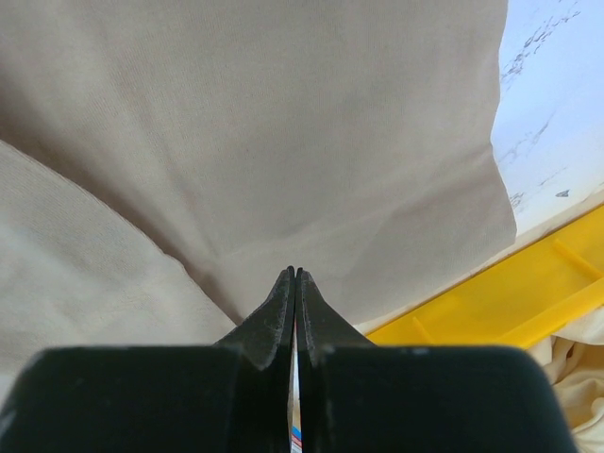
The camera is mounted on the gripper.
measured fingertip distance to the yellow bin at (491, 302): 17.5 centimetres
